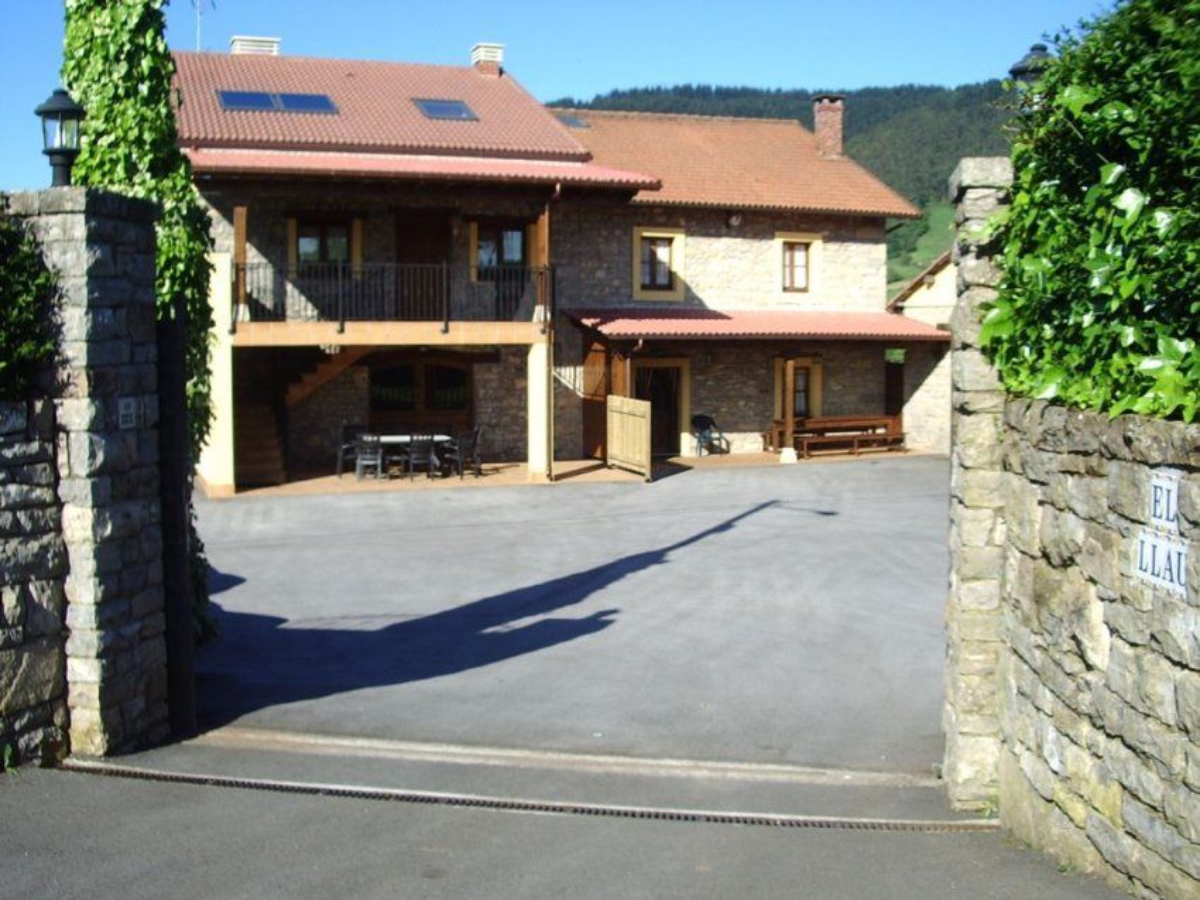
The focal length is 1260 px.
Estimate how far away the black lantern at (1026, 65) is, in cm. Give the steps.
Opposite edges: (1047, 46), (1013, 81)
Real span ≈ 22.5 cm
Apparent span = sqrt((1047 - 1013)^2 + (81 - 46)^2) = 49 px
Depth = focal length * real span / apparent span = 1260 * 22.5 / 49 = 578.6 cm
